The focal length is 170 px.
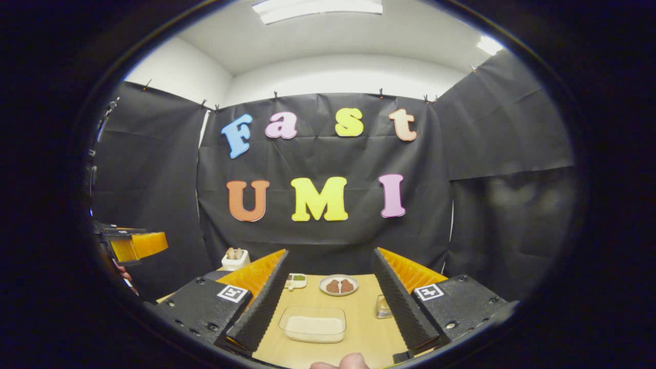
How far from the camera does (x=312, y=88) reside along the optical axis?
1185 millimetres

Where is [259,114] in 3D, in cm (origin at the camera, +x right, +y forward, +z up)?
(-53.7, 107.7, 64.2)

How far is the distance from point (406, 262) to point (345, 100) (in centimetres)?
134.6

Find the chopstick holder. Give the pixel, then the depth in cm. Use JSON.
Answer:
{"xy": [235, 259], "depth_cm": 70.7}

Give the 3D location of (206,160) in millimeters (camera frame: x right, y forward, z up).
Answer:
(-866, 916, 222)

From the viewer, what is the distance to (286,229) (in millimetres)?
1021

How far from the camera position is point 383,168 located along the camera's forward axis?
1.082 meters

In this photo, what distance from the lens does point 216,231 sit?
0.912m

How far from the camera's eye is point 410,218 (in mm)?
1008

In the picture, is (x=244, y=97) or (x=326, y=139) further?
(x=244, y=97)

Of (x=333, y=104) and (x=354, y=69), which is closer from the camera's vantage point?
(x=333, y=104)

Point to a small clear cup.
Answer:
[383, 306]

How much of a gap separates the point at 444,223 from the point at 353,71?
1.915 m

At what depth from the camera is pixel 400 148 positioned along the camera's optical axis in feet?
3.591

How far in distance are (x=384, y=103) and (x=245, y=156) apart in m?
1.197

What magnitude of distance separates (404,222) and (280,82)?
1.956m

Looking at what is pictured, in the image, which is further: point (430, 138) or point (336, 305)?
point (430, 138)

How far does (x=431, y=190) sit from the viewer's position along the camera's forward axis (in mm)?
1016

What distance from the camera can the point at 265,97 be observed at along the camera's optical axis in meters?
1.143
